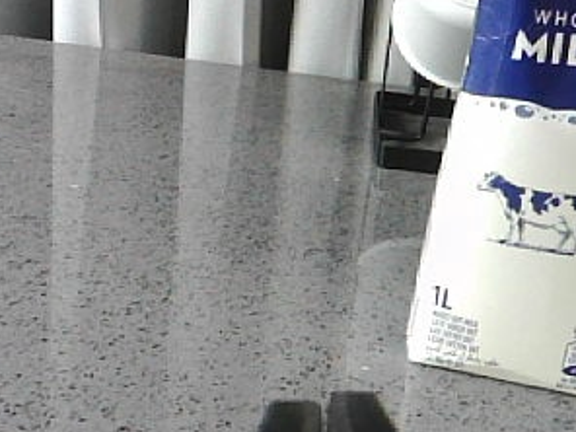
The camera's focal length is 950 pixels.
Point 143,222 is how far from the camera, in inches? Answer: 18 in
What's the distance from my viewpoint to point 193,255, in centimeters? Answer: 43 cm
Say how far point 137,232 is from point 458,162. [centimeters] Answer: 18 cm
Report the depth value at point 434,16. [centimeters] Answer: 49 cm
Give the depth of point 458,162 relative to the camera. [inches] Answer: 13 in
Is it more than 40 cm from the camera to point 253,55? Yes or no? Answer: yes
